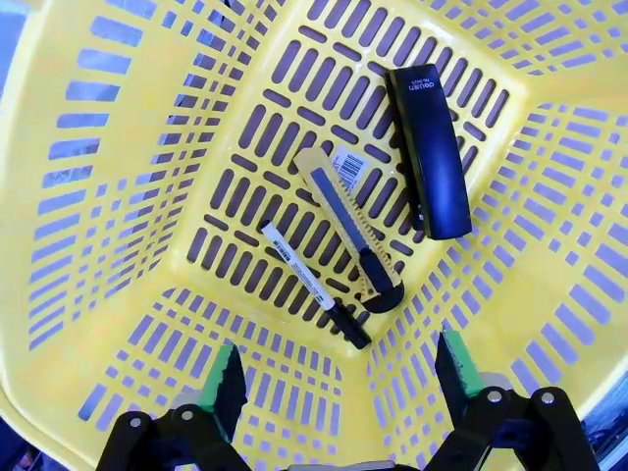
### Say whether the dark stapler-like case located at (428, 149) sits closer to the lens than the marker located at (315, 286) does. Return a boolean.
true

### Say whether pixel (541, 296) sits closer to the lens than pixel (246, 321) does. Return a boolean.
true

### Say whether the utility knife located at (350, 233) sits closer to the lens than pixel (418, 392) does. Return a boolean.
false

### What's the range from the camera to pixel (418, 350)? Give it in cm. Round it.
approx. 23 cm

### Along the viewing direction, how far away is pixel (300, 224)? Give it in cm. Round it.
approx. 27 cm

